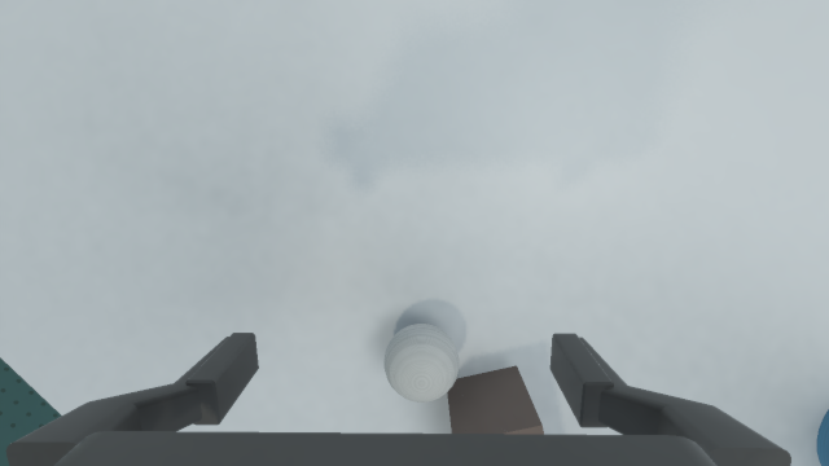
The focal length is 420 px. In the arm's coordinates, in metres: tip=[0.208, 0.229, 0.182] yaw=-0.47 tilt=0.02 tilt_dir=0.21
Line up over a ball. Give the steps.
Ball: at (421, 363)
Going straight down, the gripper lands at: (410, 253)
Gap right in the picture: about 0.006 m
Gap up in the picture: about -0.044 m
Picture right, in the arm's axes = (cos(yaw), sin(yaw)) = (cos(-0.47), sin(-0.47)) = (0.892, -0.453)
Picture up, in the arm's axes = (-sin(yaw), cos(yaw)) = (0.453, 0.892)
Move = gap right * picture right + gap up * picture up = 0.006 * (0.892, -0.453) + (-0.044) * (0.453, 0.892) = (-0.015, -0.042) m
Goal = tip + move = (0.208, 0.229) + (-0.015, -0.042) = (0.193, 0.187) m
Distance to move = sqrt((-0.015)^2 + (-0.042)^2) = 0.045 m
Lined up already (within 0.02 m)? 0.045 >= 0.02, so no
